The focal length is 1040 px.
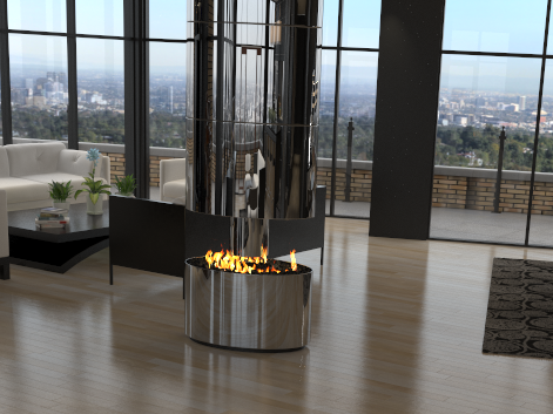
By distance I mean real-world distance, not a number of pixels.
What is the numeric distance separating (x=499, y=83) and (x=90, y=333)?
19.4ft

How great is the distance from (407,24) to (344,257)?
2.71 meters

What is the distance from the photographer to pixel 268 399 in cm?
585

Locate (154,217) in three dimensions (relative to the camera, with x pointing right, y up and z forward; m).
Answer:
(-0.96, -0.09, 8.37)

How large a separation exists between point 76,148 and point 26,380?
22.5 feet

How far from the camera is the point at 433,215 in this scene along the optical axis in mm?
11601

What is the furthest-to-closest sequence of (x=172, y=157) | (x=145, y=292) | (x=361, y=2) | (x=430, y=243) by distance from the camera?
(x=172, y=157) → (x=361, y=2) → (x=430, y=243) → (x=145, y=292)

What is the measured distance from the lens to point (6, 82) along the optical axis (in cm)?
1176

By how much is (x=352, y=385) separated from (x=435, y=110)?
226 inches

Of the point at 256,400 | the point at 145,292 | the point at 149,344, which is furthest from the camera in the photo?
the point at 145,292

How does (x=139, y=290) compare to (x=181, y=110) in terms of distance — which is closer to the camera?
(x=139, y=290)

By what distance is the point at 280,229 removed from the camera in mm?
9264

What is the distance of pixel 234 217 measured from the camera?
22.6 feet

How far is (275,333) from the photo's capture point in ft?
22.2

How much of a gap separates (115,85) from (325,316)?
6221mm

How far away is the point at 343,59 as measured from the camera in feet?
42.0

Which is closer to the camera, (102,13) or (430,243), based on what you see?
(430,243)

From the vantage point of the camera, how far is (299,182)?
6677 millimetres

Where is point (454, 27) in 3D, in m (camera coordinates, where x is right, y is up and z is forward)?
(1.91, 1.89, 11.31)

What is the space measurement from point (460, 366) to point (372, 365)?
0.58 m

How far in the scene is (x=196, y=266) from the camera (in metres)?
7.00

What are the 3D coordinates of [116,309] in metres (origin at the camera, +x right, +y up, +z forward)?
(-1.20, -0.78, 7.89)

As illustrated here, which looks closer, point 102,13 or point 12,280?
point 12,280
